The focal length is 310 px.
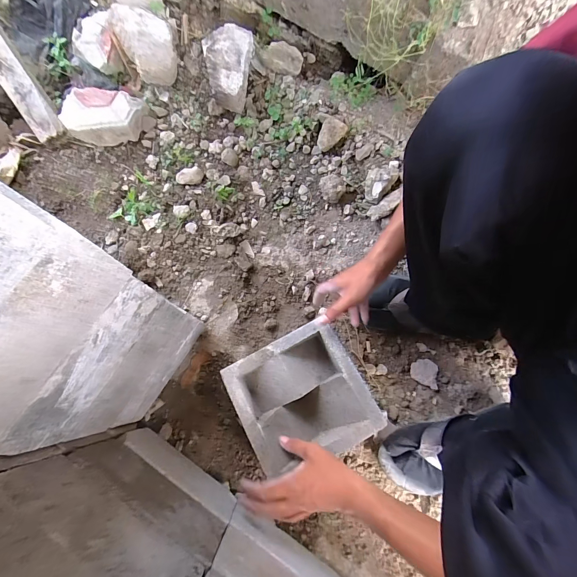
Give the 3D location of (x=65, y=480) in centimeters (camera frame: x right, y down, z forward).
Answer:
(-22.6, 19.5, 31.0)

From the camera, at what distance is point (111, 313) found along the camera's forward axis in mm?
313

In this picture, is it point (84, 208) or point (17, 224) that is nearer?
point (17, 224)

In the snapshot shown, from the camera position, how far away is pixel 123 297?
0.316 metres

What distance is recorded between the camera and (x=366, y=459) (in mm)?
551

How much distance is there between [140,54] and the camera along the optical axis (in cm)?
65.6

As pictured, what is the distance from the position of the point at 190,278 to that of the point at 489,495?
57.1 cm

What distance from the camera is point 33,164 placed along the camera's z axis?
2.214ft

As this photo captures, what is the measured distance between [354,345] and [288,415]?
0.192 meters

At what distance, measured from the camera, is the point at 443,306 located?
423mm

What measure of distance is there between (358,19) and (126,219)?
573mm

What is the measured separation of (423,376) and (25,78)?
101.4 centimetres

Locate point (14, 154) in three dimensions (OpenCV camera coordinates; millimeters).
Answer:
(-590, -290, 660)

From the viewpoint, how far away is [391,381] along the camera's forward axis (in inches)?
23.37

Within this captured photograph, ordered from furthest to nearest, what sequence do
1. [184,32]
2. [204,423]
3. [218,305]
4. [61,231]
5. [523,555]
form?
[184,32], [218,305], [204,423], [61,231], [523,555]

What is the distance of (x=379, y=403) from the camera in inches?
22.80

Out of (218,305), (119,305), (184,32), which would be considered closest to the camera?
(119,305)

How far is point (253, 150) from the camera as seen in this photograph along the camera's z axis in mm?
685

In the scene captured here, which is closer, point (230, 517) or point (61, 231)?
point (61, 231)

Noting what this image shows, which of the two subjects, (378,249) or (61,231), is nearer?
(61,231)

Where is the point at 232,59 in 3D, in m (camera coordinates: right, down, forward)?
(-0.117, -0.481, 0.642)

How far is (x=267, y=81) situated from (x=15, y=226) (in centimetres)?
69.0

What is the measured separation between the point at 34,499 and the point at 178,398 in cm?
30.3
